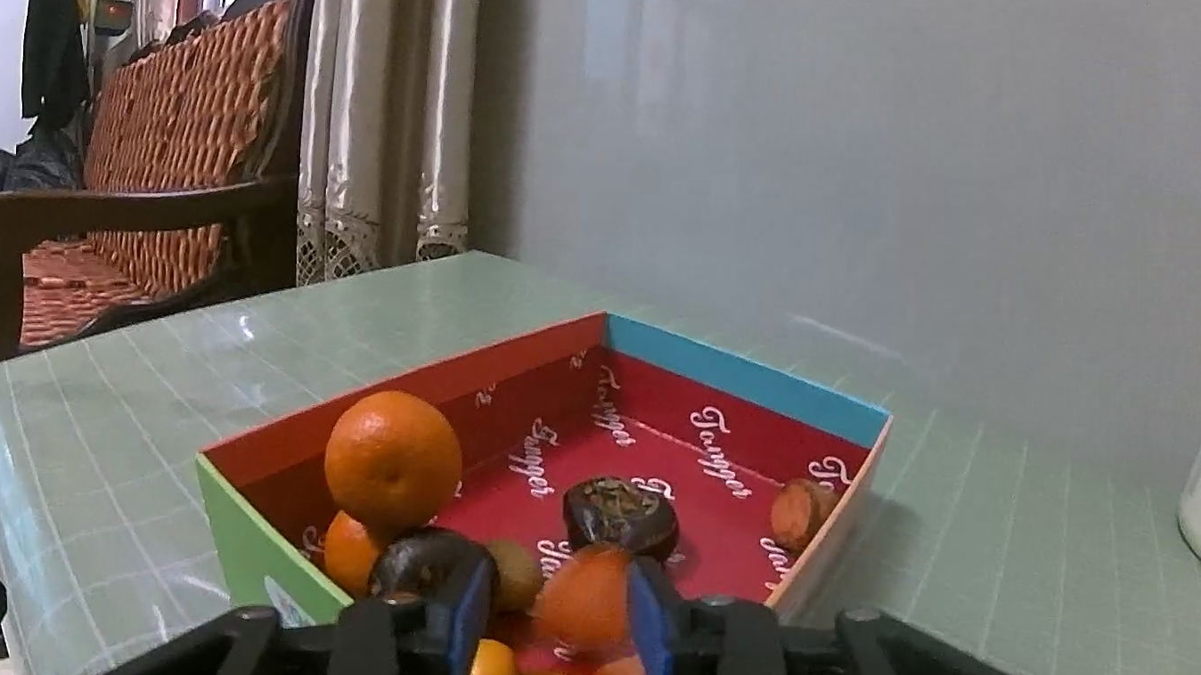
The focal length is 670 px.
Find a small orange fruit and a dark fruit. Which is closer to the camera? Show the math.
Small orange fruit: pixel (393, 450), depth ≈ 18.8 cm
Dark fruit: pixel (606, 510), depth ≈ 24.8 cm
Comparison: 18.8 < 24.8
Answer: small orange fruit
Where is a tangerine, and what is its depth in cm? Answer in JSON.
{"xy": [348, 550], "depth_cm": 21.0}
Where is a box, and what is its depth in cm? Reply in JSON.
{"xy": [546, 410], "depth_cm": 34.8}
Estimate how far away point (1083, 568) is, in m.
0.270
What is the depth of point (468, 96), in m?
0.680
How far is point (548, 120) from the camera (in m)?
0.687
